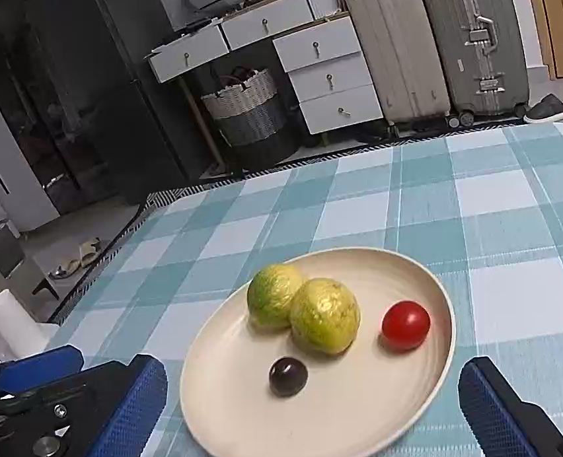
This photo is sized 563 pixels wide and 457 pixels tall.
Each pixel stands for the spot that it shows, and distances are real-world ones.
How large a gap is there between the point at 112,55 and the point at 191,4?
2.267 feet

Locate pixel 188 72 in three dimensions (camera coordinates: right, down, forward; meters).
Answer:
(-0.595, -0.984, 2.394)

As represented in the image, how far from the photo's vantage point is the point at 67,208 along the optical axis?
3356 millimetres

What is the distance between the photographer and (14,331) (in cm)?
68.6

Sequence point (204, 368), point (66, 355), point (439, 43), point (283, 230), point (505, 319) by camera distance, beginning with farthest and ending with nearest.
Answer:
point (439, 43) → point (283, 230) → point (204, 368) → point (505, 319) → point (66, 355)

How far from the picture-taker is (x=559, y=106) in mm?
1543

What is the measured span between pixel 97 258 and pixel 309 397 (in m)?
2.276

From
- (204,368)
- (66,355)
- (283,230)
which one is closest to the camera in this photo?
(66,355)

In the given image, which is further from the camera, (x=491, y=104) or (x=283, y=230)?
(x=491, y=104)

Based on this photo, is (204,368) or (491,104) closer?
(204,368)

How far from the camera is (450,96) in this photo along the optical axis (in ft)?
5.670

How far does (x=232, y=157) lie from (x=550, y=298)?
256.4 cm

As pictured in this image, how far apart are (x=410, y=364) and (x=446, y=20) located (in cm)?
171.3

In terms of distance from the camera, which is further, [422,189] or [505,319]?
[422,189]

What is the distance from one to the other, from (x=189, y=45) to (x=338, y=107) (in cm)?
90.8

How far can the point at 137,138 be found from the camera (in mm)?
2593

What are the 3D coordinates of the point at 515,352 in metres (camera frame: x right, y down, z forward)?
(0.170, 0.090, 0.251)

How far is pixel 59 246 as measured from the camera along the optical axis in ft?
9.400

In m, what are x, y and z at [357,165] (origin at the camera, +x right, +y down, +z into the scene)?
(0.118, -0.100, 0.631)

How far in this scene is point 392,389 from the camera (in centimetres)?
26.9

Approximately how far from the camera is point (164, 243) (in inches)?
26.13

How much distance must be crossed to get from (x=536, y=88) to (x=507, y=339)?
2.508 meters

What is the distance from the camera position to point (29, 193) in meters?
3.306
